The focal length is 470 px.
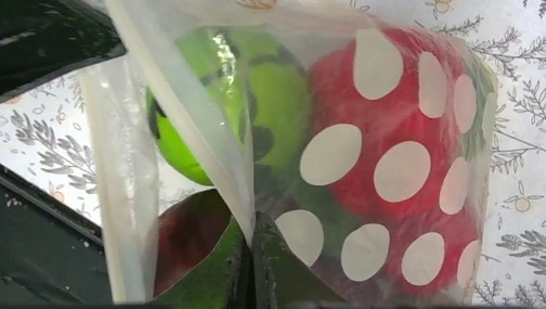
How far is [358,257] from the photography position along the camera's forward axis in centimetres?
17.4

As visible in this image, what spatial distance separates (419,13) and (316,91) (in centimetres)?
19.9

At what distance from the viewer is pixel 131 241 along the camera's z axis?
0.214 metres

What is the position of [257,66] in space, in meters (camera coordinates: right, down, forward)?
(-0.005, -0.029, 0.156)

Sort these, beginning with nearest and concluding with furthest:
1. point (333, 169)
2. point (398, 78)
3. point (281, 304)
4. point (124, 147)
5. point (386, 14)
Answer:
1. point (281, 304)
2. point (333, 169)
3. point (398, 78)
4. point (124, 147)
5. point (386, 14)

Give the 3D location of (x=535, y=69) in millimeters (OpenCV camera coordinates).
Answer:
(173, -55, 314)

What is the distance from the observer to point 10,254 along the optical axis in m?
0.384

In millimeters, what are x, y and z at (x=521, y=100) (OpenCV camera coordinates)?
(164, -36, 315)

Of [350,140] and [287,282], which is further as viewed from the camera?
[350,140]

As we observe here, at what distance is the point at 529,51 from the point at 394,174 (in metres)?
0.196

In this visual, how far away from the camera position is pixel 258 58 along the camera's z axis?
15.8 cm

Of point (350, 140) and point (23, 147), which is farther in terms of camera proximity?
point (23, 147)

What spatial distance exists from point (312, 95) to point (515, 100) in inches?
8.36

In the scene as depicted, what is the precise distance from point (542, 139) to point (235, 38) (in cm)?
24.6

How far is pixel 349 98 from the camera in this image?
0.564ft

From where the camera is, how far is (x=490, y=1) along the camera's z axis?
0.320m

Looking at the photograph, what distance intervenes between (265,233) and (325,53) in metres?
0.080

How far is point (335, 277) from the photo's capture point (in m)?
0.168

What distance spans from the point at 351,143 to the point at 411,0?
0.658 feet

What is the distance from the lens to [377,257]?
0.591ft

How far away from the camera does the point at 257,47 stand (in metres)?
0.160

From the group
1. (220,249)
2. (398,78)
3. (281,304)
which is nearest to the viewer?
(281,304)

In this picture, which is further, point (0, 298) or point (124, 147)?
point (0, 298)
